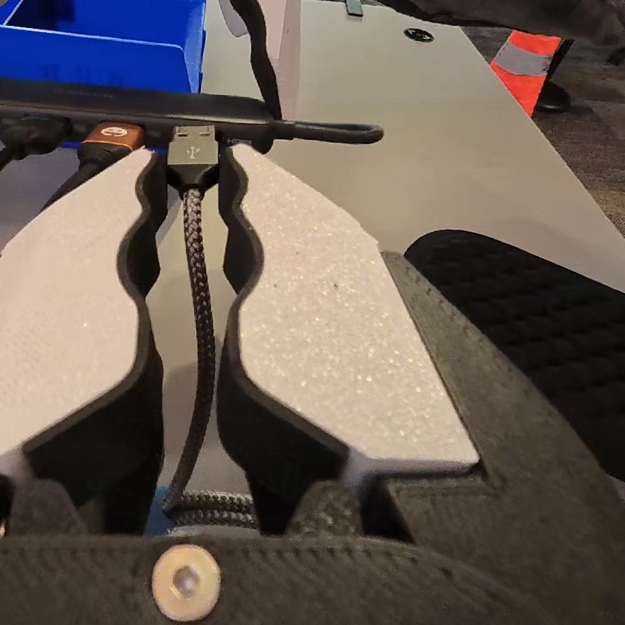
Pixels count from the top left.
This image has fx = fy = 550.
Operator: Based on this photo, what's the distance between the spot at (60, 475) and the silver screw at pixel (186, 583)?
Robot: Approximately 21 millimeters.
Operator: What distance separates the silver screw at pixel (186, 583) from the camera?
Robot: Approximately 56 millimeters.
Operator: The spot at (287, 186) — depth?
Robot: Approximately 109 millimeters.
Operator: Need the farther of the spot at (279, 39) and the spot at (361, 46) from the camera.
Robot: The spot at (361, 46).
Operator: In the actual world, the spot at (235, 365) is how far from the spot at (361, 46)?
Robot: Approximately 610 millimeters.
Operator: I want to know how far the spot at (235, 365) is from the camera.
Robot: Approximately 76 millimeters.
